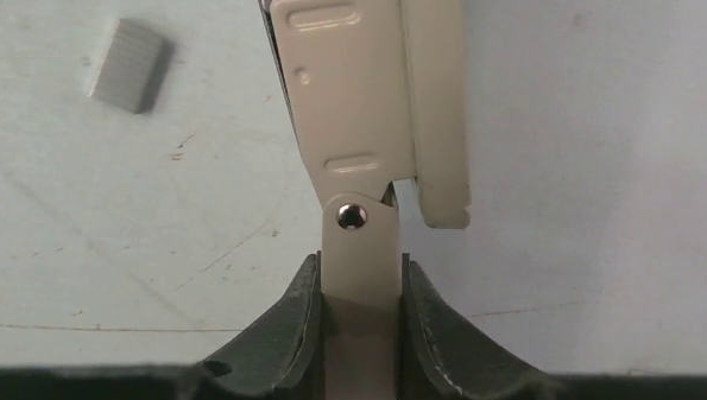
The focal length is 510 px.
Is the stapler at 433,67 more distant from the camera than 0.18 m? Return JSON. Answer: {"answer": false}
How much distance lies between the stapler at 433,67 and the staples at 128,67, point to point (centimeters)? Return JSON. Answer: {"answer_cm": 9.0}
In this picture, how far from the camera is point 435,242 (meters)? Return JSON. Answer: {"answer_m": 0.181}
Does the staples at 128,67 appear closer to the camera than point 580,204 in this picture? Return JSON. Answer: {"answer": true}
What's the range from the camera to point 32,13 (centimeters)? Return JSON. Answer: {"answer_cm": 13.3}
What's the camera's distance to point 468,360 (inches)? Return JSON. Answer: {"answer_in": 3.0}
